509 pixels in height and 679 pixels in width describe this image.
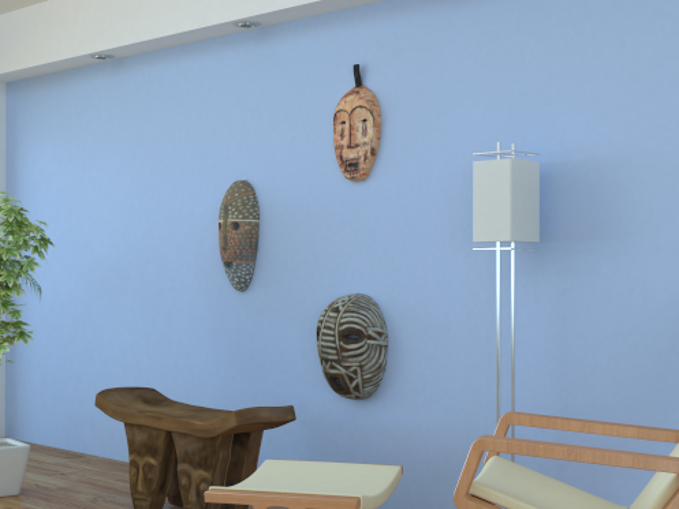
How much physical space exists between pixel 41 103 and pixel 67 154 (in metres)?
0.43

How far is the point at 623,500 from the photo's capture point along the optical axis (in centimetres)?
436

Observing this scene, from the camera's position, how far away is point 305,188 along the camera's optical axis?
5549mm

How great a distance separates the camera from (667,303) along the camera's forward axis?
4.25 meters

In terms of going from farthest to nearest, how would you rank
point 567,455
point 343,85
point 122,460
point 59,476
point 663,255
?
point 122,460, point 59,476, point 343,85, point 663,255, point 567,455

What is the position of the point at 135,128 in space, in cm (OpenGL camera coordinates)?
(-109, 68, -649)

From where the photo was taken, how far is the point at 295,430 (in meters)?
5.58

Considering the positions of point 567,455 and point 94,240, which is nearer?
point 567,455

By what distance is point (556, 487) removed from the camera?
142 inches

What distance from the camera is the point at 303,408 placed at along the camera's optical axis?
554 centimetres

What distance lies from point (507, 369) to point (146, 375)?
2.37m

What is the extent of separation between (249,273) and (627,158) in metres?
2.08

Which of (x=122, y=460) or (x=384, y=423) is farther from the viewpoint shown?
(x=122, y=460)

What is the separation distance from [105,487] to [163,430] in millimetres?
854

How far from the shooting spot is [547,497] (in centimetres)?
349

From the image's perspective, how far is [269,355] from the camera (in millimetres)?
5709

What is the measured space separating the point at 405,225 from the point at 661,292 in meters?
1.23

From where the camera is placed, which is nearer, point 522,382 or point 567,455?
point 567,455

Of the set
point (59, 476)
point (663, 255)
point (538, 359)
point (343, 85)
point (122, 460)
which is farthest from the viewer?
point (122, 460)

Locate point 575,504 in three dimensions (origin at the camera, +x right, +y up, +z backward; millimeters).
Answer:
(683, -724, -3524)

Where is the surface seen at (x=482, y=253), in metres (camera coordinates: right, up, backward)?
(0.57, 0.01, -4.82)

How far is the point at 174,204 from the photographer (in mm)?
6241

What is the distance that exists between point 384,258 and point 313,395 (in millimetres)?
757
